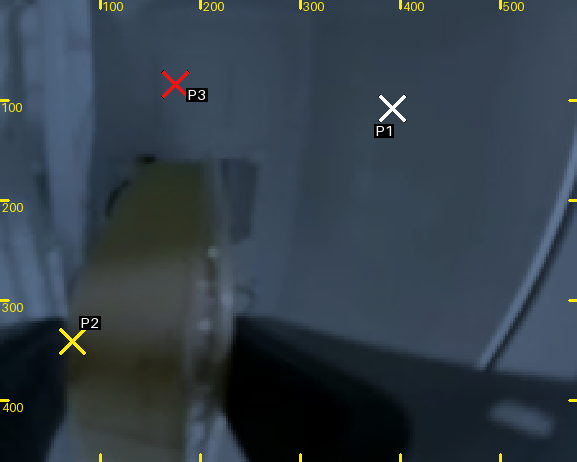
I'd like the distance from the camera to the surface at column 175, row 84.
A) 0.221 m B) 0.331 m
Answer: A
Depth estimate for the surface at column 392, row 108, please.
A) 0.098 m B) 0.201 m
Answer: B
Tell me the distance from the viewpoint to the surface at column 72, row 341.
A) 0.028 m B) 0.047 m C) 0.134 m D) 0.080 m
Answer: D
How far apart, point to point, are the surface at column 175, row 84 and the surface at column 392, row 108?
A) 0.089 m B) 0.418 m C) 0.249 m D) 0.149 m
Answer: D
